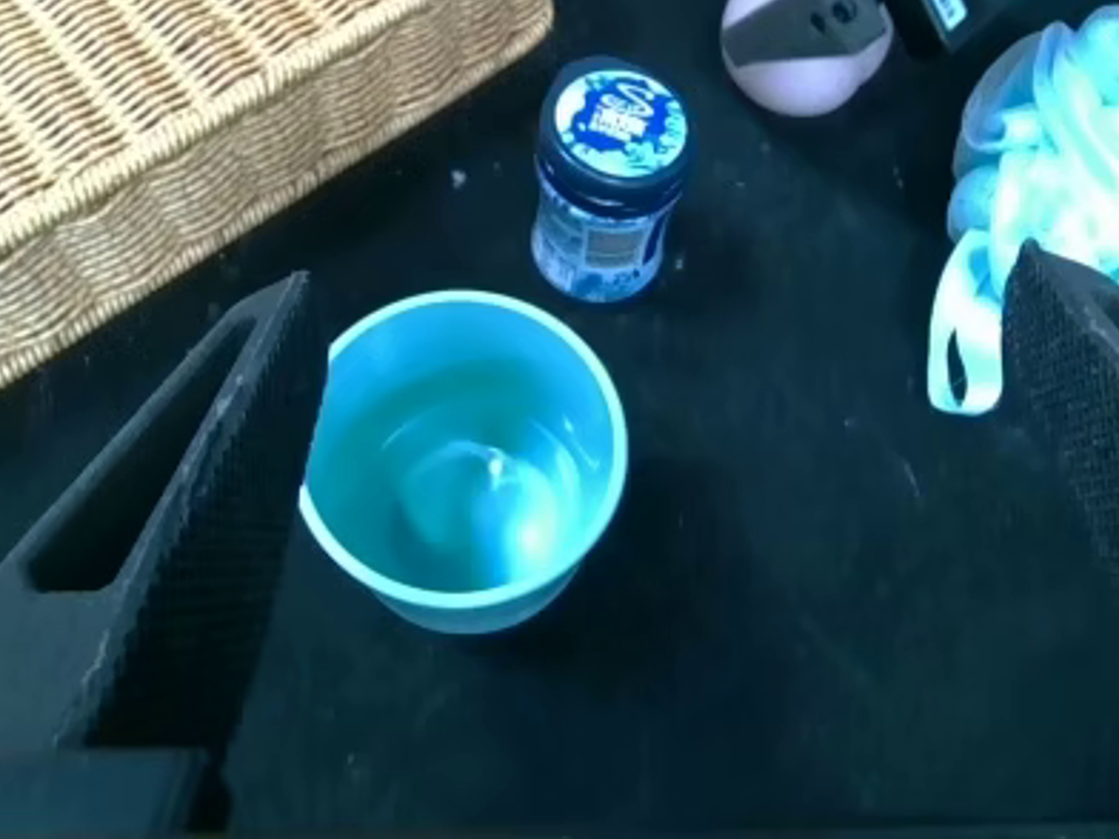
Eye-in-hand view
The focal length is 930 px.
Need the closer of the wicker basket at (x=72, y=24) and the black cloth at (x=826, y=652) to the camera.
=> black cloth
